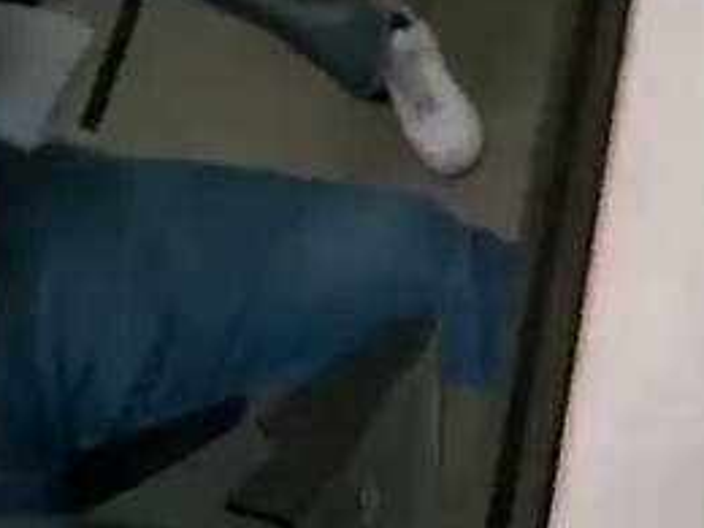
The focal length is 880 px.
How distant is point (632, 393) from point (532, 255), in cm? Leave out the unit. 4.4
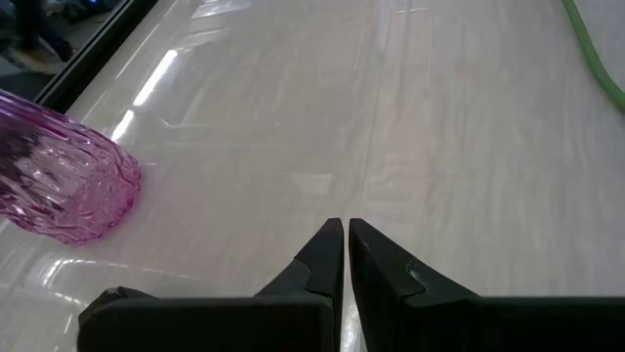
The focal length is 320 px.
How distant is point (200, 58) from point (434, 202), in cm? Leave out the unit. 23.6
